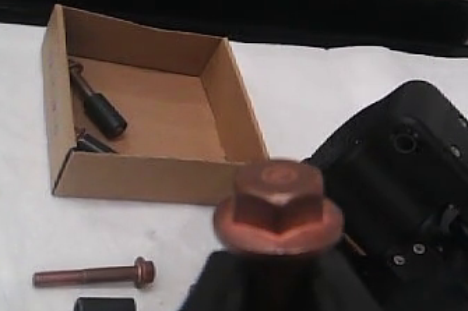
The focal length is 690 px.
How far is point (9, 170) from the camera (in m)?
0.462
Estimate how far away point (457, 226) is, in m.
0.286
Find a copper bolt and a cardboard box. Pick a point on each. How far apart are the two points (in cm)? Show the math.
Copper bolt: pixel (141, 272), depth ≈ 43.4 cm
Cardboard box: pixel (175, 84), depth ≈ 60.1 cm
Gap in the image plane ≈ 12.6 cm
Depth gap = 60.1 − 43.4 = 16.7 cm
Total distance = √(gap in the image plane² + depth gap²) = √(12.6² + 16.7²) = 20.9 cm
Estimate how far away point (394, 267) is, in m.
0.296
